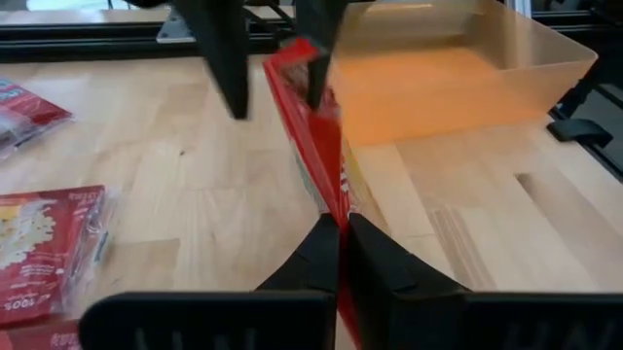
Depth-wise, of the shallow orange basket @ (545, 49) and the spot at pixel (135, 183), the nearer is the spot at pixel (135, 183).
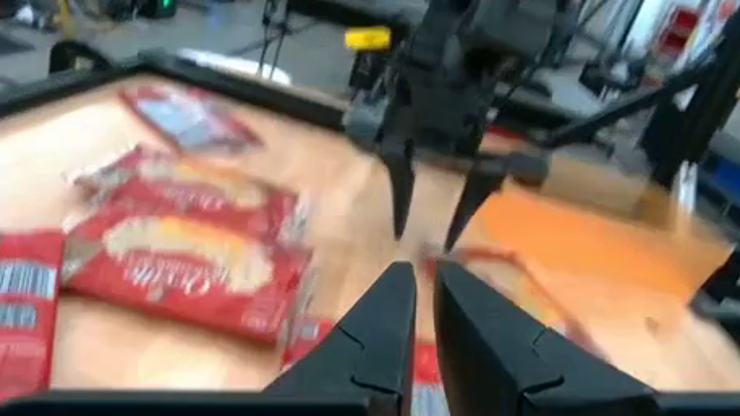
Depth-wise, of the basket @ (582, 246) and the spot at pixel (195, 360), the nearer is the spot at pixel (195, 360).
